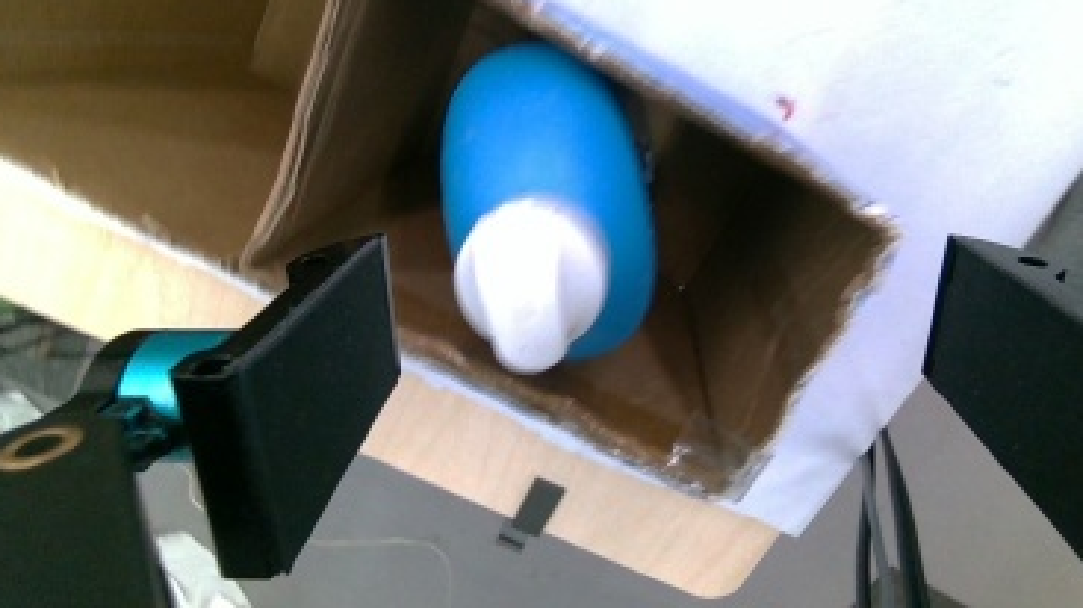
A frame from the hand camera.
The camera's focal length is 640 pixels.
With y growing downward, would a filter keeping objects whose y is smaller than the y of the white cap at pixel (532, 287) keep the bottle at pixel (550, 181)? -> Yes
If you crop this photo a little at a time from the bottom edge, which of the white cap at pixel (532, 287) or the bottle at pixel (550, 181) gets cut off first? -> The white cap
